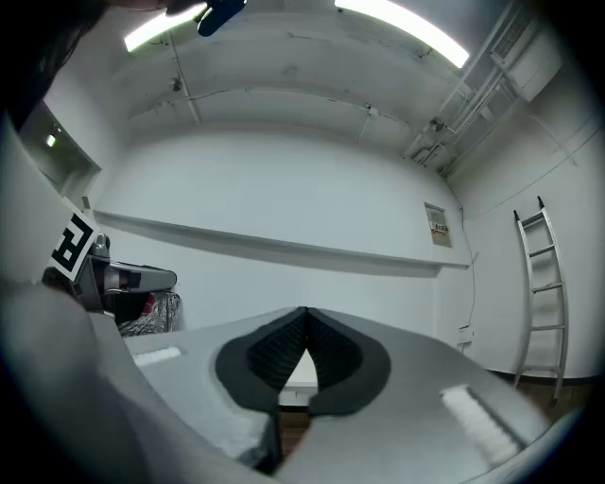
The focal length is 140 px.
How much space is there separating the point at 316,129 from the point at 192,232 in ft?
4.98

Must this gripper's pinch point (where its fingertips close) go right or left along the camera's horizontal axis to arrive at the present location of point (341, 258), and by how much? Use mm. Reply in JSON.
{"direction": "right", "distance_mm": 260}

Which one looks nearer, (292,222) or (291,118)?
(292,222)

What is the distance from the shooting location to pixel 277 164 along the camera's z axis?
1.05 m

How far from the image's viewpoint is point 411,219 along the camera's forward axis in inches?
41.20

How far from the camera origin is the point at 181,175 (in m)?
0.93

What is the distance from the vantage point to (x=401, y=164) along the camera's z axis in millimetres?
1284

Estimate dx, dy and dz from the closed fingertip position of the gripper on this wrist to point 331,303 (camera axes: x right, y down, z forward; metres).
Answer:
(0.172, 0.402, 0.800)

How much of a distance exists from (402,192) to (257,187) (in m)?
1.24

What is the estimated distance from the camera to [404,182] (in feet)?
3.90

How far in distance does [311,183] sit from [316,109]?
0.84 meters

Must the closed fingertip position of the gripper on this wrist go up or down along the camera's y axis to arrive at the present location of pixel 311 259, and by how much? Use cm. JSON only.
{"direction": "down", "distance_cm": 10.5}

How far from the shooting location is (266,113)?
1.16 meters

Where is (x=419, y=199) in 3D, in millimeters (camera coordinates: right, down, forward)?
(1082, -356, 1145)

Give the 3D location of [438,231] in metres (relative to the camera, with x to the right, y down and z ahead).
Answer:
(1.231, -0.054, 1.060)

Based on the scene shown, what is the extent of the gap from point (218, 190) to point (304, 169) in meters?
0.67

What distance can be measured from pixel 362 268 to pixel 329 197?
58.2 centimetres

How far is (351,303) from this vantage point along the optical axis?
91.8 centimetres

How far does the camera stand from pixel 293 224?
35.26 inches

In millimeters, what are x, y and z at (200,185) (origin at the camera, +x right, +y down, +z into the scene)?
(-811, -392, 912)

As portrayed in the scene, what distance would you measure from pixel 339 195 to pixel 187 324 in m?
1.45

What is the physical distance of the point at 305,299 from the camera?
901mm

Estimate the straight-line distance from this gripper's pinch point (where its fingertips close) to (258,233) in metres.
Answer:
0.80

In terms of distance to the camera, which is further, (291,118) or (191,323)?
(291,118)
